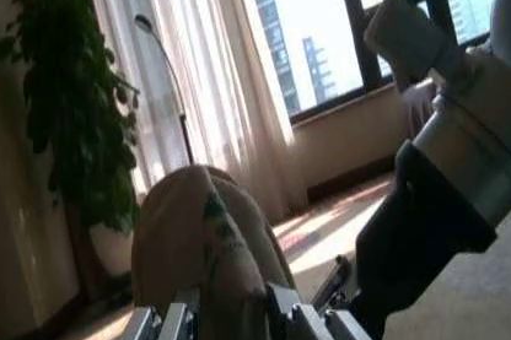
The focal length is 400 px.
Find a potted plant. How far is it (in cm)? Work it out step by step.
Location: (80, 101)
Endpoints: (32, 148), (138, 100)
Size in pixels = √((138 − 32)² + (148 − 100)²) = 116 px
Physical size ≈ 71.1 cm
Distance = focal length × physical size ÷ size in pixels = 400 × 71.1 ÷ 116 = 245.2 cm
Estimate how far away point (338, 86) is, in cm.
323.6
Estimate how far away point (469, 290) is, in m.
1.097
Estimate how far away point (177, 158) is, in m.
3.073
